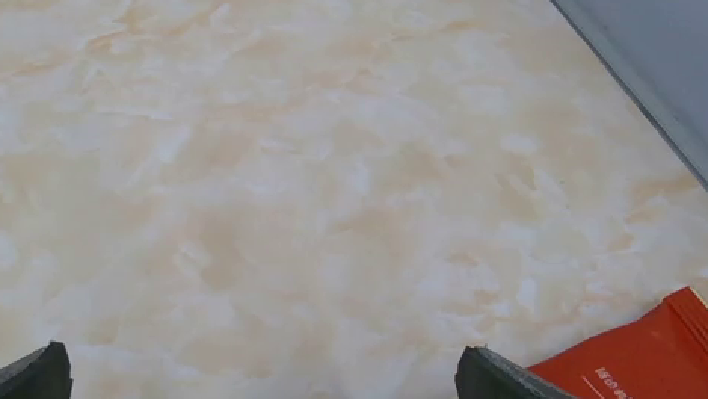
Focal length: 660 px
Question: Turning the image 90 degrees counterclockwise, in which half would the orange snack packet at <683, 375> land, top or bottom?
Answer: top

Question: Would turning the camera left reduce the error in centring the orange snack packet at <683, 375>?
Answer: no

